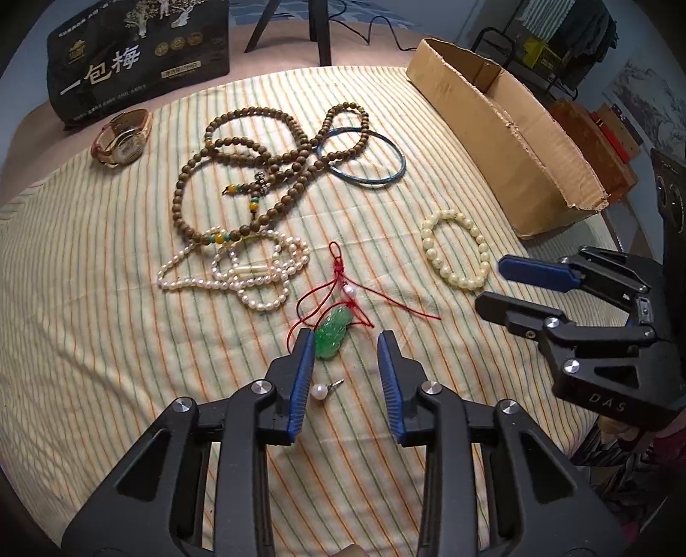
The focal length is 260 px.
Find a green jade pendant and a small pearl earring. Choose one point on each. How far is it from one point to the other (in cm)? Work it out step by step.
Green jade pendant: pixel (329, 333), depth ≈ 13.3 cm
Small pearl earring: pixel (320, 391), depth ≈ 12.0 cm
Offset across the image ≈ 2.8 cm
Depth offset = 13.3 - 12.0 = 1.3 cm
Distance = √(offset across the image² + depth offset²) = √(2.8² + 1.3²) = 3.1 cm
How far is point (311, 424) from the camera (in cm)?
11.7
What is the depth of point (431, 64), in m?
0.203
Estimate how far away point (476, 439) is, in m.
0.062
